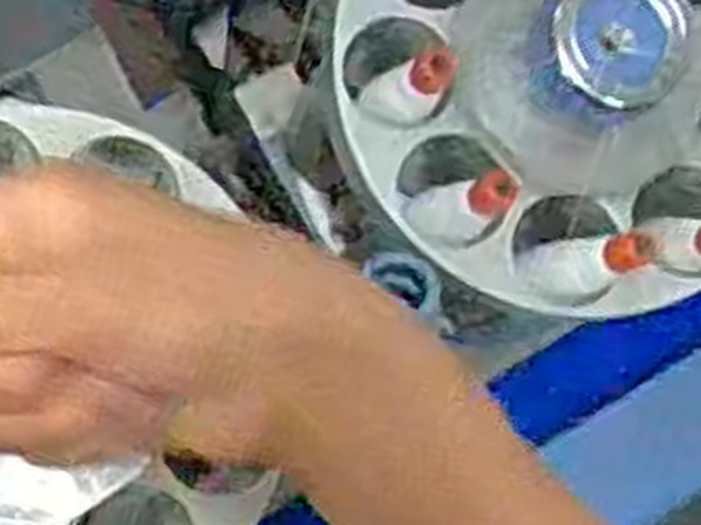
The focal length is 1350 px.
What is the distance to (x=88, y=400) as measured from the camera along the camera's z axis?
339 millimetres

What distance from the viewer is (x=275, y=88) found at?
79.9cm

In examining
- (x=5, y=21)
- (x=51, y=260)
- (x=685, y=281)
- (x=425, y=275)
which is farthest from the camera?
(x=5, y=21)

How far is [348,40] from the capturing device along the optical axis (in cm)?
66.3

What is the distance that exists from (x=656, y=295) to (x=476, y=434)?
0.371m

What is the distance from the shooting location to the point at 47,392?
33.6 centimetres

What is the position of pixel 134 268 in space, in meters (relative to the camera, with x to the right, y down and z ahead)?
(-0.052, 0.002, 0.326)

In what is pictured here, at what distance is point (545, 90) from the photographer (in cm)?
65.5

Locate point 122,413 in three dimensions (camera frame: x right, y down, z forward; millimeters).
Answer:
(-58, 39, 344)

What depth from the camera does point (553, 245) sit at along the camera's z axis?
2.212 ft

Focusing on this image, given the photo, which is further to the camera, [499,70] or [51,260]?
[499,70]

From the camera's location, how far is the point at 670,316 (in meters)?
1.180

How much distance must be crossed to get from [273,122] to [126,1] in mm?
188

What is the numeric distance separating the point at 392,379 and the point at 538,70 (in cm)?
34.9

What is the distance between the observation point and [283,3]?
93.5cm

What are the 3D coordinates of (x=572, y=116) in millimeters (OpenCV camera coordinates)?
(104, -69, 651)

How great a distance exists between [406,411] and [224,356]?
48 millimetres

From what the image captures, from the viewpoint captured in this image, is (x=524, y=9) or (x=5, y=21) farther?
(x=5, y=21)

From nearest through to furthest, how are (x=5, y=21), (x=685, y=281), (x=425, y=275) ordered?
(x=425, y=275) < (x=685, y=281) < (x=5, y=21)

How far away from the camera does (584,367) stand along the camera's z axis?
48.51 inches

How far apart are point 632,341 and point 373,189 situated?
1.983 feet

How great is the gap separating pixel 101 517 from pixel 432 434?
462 mm

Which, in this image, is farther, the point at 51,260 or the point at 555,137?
the point at 555,137
